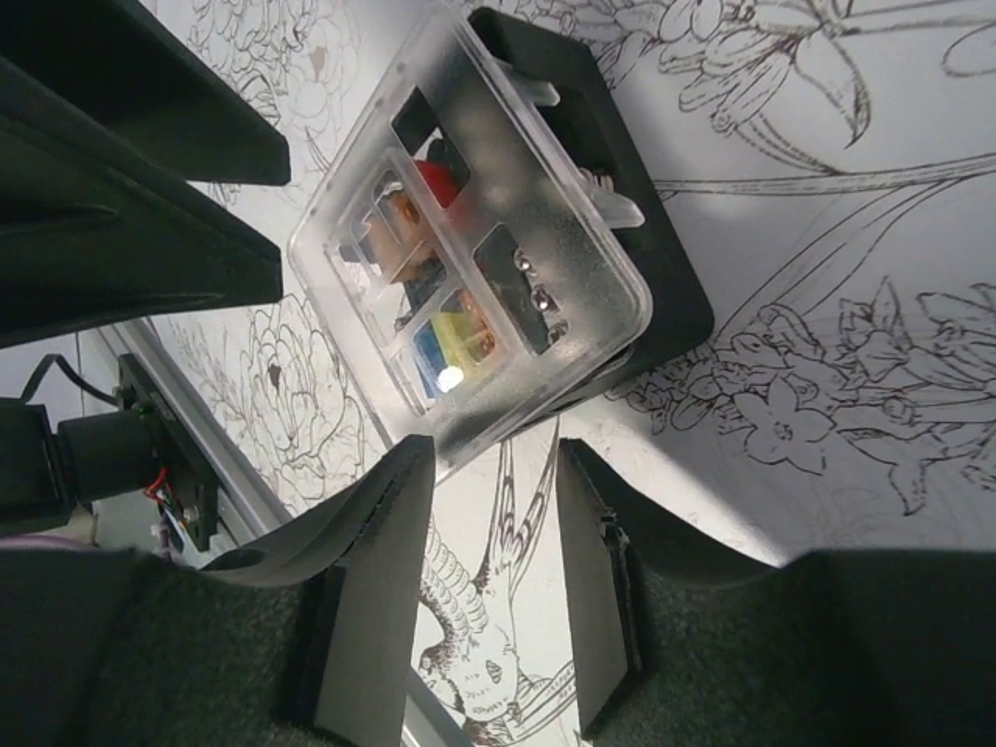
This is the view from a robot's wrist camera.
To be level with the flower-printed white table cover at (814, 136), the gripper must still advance 3.1 cm.
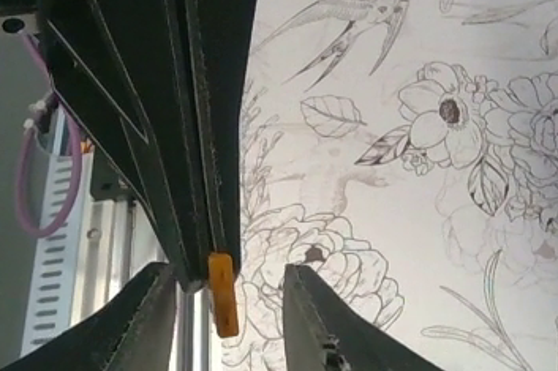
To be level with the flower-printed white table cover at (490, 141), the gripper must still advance 24.4 cm.
